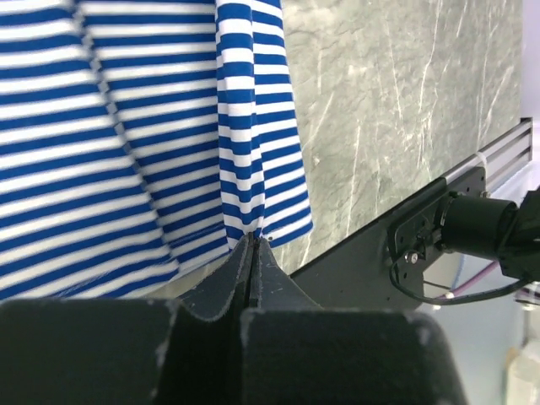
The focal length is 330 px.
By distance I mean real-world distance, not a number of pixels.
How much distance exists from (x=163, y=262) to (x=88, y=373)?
0.16 metres

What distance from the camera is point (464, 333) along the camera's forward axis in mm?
470

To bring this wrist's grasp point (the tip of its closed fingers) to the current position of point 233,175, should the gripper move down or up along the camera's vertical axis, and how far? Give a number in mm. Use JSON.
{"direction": "up", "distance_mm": 32}

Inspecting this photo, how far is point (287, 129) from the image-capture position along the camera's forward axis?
20.9cm

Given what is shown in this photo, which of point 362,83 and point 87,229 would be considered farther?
point 362,83

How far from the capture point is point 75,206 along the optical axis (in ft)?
0.50

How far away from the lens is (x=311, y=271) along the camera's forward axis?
0.849 feet

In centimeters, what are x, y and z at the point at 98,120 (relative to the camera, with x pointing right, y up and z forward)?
(-8.0, 4.0, 15.4)

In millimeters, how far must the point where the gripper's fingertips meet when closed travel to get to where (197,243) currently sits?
56

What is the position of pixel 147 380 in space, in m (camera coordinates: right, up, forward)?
(-0.011, -0.016, 0.031)

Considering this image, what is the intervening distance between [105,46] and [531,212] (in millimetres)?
343

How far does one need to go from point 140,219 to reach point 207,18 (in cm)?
11.4

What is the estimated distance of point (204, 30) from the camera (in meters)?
0.18

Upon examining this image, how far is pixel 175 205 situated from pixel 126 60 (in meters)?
0.08

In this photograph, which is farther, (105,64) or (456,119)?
(456,119)

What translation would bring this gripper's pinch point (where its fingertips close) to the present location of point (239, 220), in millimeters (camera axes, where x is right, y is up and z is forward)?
(-9, 10, 15)

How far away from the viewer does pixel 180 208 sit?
0.18 m

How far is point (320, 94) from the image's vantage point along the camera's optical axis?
241 mm

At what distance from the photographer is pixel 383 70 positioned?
0.28 metres

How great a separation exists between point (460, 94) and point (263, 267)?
37.0 cm

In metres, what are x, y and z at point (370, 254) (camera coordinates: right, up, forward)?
(0.094, -0.046, 0.303)

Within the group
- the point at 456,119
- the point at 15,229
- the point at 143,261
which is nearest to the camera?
the point at 15,229

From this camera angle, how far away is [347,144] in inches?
10.48

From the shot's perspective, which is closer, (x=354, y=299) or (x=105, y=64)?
(x=105, y=64)

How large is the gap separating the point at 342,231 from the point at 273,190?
0.10m

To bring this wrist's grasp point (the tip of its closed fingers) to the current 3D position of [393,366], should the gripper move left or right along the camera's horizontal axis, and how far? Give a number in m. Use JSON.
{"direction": "right", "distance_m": 0.017}

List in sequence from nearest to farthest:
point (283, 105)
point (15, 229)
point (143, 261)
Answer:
point (15, 229)
point (143, 261)
point (283, 105)
